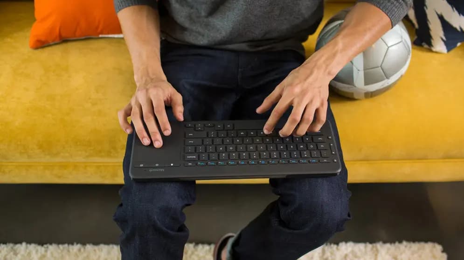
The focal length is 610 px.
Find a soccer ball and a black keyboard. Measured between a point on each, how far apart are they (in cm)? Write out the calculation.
Soccer ball: pixel (370, 61), depth ≈ 130.8 cm
Black keyboard: pixel (235, 152), depth ≈ 117.1 cm
Difference across the image ≈ 34.4 cm
Depth difference = 130.8 − 117.1 = 13.7 cm
Straight-line distance = √(difference across the image² + depth difference²) = √(34.4² + 13.7²) = 37.0 cm
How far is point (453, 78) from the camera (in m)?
1.437
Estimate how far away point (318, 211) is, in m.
1.151
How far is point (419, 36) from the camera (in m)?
1.510
